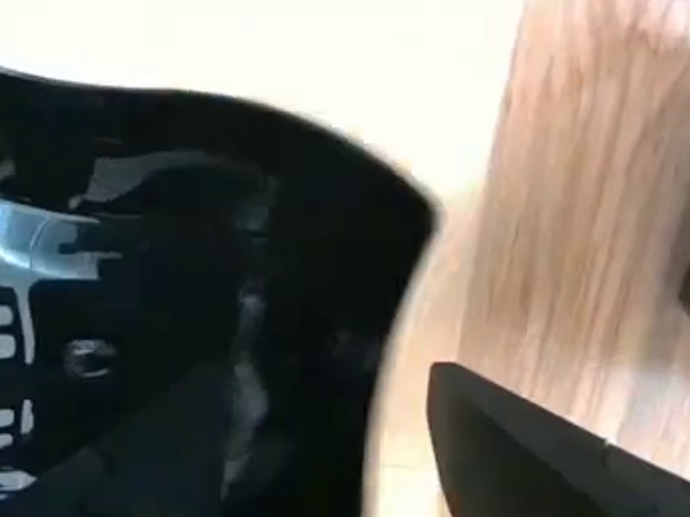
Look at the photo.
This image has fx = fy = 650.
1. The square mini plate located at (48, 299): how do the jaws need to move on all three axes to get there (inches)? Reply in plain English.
Should be 1.9 in to the left, 0.6 in up and 0.3 in forward.
